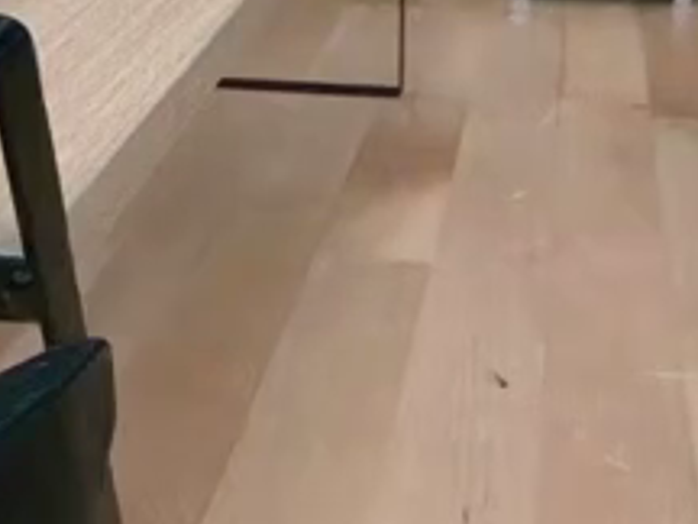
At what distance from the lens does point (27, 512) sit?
0.088 meters

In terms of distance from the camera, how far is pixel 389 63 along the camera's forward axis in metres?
0.614

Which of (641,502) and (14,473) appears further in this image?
(641,502)

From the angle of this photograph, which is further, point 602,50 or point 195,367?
point 602,50

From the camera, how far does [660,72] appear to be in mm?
601

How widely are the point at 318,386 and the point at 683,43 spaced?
39.8 centimetres

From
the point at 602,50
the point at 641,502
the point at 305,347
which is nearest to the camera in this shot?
the point at 641,502

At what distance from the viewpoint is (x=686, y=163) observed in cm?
50.2

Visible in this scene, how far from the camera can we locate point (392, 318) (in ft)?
1.305

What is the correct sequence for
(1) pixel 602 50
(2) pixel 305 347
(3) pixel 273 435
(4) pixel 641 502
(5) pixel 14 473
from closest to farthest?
1. (5) pixel 14 473
2. (4) pixel 641 502
3. (3) pixel 273 435
4. (2) pixel 305 347
5. (1) pixel 602 50

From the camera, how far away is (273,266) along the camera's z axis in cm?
42.7

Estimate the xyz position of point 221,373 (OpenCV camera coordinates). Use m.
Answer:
(-0.045, 0.039, 0.370)

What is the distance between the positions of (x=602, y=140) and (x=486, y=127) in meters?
0.059

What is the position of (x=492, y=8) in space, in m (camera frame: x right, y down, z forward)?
(0.097, -0.172, 0.700)

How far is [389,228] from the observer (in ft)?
1.490

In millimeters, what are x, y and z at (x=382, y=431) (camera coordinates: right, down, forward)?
(11, 55, 343)

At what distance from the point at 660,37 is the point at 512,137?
18.2cm

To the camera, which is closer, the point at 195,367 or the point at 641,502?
the point at 641,502

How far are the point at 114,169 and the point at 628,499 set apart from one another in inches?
7.96

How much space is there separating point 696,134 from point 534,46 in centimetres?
14.4

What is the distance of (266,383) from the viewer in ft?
1.196

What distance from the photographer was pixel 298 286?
0.415 m

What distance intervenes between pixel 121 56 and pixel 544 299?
229 mm
